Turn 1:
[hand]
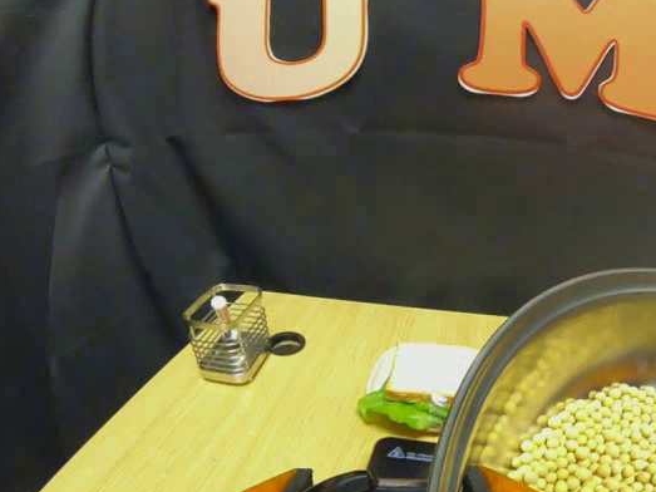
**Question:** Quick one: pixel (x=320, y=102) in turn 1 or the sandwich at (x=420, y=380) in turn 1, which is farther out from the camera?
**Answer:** pixel (x=320, y=102) in turn 1

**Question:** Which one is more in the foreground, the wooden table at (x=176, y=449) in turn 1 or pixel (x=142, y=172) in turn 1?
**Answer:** the wooden table at (x=176, y=449) in turn 1

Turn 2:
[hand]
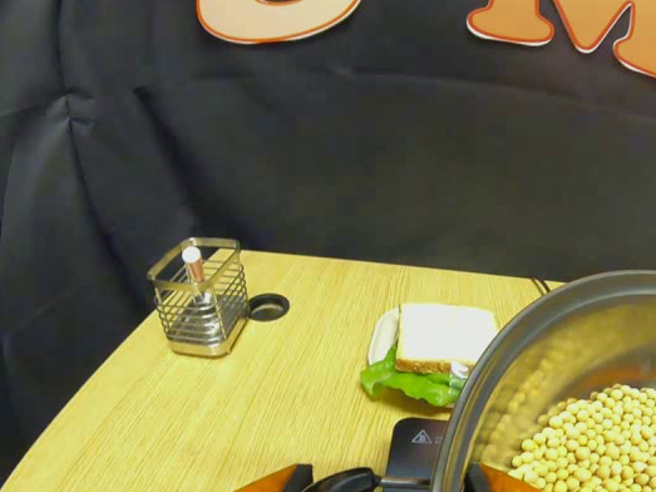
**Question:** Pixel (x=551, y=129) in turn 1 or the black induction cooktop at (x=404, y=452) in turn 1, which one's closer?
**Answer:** the black induction cooktop at (x=404, y=452) in turn 1

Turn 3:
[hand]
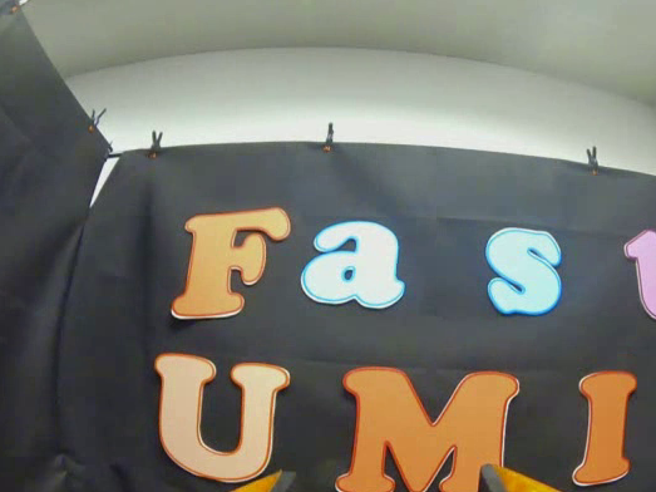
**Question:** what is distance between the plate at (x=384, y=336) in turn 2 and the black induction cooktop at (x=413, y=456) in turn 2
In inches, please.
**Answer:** about 6.6 inches

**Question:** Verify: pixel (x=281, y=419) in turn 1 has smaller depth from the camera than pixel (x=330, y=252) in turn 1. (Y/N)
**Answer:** Y

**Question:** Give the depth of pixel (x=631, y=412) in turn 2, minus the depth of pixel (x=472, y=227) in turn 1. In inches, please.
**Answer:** -16.6 inches

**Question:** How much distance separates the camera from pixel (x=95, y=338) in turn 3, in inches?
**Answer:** about 30.9 inches

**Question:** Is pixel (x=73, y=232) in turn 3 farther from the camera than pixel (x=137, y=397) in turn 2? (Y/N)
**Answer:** Y

